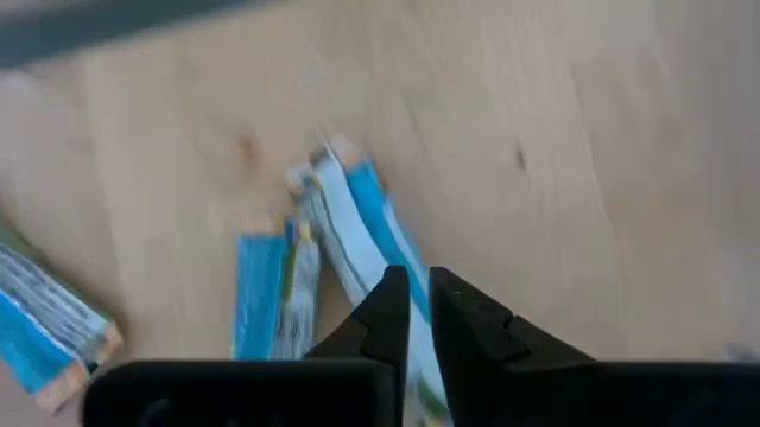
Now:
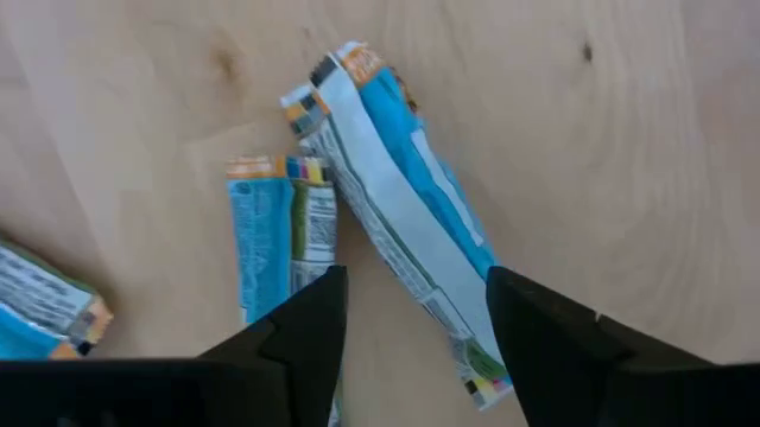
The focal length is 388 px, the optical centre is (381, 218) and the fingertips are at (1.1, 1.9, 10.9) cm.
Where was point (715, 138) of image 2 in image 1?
[622, 227]
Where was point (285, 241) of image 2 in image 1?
[276, 285]
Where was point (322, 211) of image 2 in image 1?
[308, 263]
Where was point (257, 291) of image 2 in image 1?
[247, 325]
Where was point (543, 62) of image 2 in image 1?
[487, 162]
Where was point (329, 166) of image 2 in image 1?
[317, 229]
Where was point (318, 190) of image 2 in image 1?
[307, 246]
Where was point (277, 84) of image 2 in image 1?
[284, 163]
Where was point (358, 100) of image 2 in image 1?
[344, 182]
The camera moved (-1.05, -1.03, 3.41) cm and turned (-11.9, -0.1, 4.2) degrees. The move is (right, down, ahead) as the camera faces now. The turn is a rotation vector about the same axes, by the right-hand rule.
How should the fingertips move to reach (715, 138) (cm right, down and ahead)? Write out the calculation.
Match in image 1: (622, 227)
Lens distortion: small
Without the rotation = (622, 227) rotated by (11.9, 0.1, -4.2) degrees = (625, 127)
Shift in x = 625 − 715 = -90 px
Pixels from centre = 625 − 381 = 244 px
Depth = (focal length × move right − pixels from centre × move ahead) ÷ shift = (388 × (-1.05) − 244 × 3.41) ÷ (-90) = (-407.4 − 832.04) ÷ (-90) = -1239.44 ÷ (-90) = 13.8 cm
Right of the camera ≈ 12.1 cm
Down from the camera ≈ -2.9 cm
From the fingertips = (right, down, depth) − fingertips = (12.1, -2.9, 13.8) − (1.1, 1.9, 10.9) = (11.0, -4.8, 2.9) cm
Is that point where the fingertips would close? no
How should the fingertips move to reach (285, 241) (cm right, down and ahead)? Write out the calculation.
Match in image 1: (276, 285)
Lens distortion: small
Without the rotation = (276, 285) rotated by (11.9, 0.1, -4.2) degrees = (281, 211)
Shift in y = 211 − 241 = -30 px
Pixels from centre = 211 − 218 = -7 px
Depth = (focal length × move down − pixels from centre × move ahead) ÷ shift = (388 × (-1.03) − (-7) × 3.41) ÷ (-30) = (-399.64 − (-23.87)) ÷ (-30) = -375.77 ÷ (-30) = 12.5 cm
Right of the camera = (x − centre x) × depth ÷ focal length = (285 − 381) × 12.5 ÷ 388 = -3.1 cm
Down from the camera = (y − centre y) × depth ÷ focal length = (241 − 218) × 12.5 ÷ 388 = 0.7 cm
From the fingertips = (right, down, depth) − fingertips = (-3.1, 0.7, 12.5) − (1.1, 1.9, 10.9) = (-4.2, -1.2, 1.6) cm
Is that point where the fingertips would close? no
